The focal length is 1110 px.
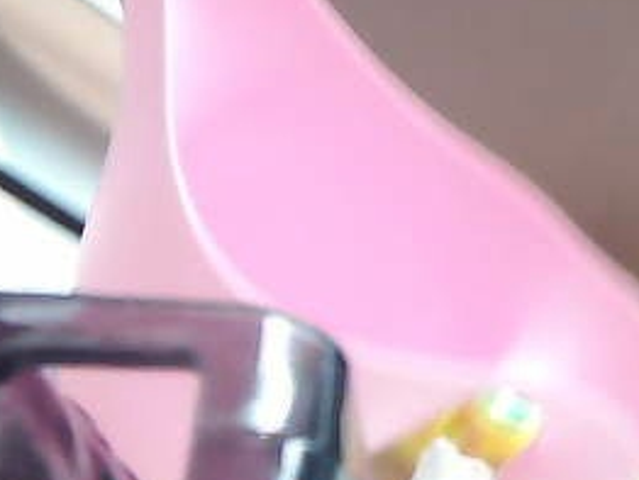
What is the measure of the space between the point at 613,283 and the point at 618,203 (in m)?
0.21

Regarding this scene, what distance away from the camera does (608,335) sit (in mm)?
353

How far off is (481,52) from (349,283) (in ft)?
0.65

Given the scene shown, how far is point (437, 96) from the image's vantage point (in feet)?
1.83

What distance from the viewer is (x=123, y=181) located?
1.213ft

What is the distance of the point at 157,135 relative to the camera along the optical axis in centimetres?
33.4

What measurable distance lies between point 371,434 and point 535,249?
8.2cm

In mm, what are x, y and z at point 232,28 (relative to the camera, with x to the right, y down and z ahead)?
(-28, -69, 361)

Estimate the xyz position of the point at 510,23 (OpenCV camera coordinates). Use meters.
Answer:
(0.089, -0.102, 0.509)

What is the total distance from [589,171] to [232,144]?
243mm

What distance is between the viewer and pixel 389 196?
0.39 m

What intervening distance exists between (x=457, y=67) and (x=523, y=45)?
0.127 feet

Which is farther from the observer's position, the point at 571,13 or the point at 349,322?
the point at 571,13

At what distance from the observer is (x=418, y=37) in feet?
1.76

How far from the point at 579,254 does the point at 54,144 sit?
0.29 meters

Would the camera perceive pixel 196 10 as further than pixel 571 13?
No

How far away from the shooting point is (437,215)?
1.284ft

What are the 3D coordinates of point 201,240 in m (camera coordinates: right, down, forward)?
(-0.033, 0.000, 0.323)

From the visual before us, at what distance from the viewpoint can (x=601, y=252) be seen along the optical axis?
585 mm

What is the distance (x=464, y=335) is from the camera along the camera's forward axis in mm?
367
